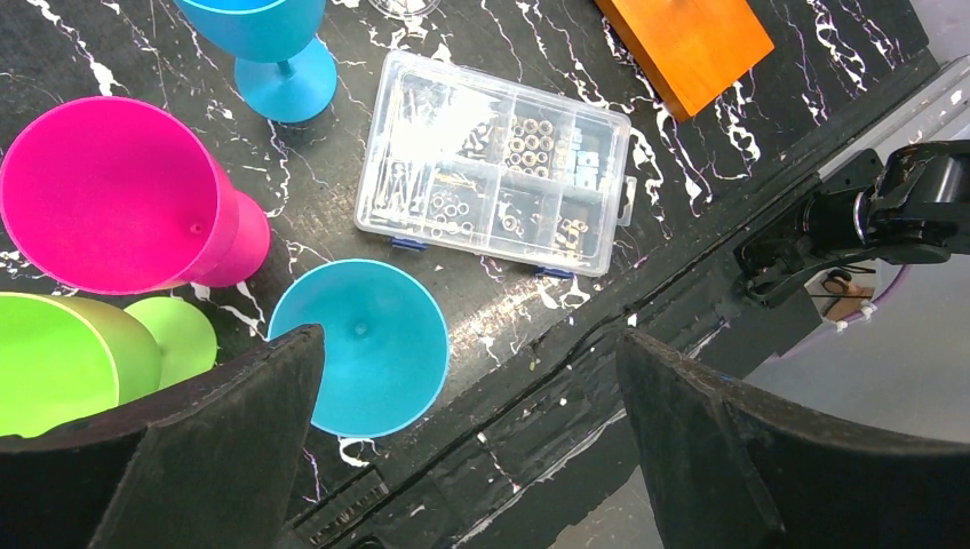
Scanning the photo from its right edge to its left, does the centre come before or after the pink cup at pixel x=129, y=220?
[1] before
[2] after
1
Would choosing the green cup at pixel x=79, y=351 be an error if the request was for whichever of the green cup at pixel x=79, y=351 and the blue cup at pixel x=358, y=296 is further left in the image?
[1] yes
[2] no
2
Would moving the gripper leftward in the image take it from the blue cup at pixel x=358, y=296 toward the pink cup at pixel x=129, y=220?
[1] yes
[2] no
1
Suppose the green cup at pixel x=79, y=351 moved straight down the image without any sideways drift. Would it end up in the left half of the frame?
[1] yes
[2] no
1
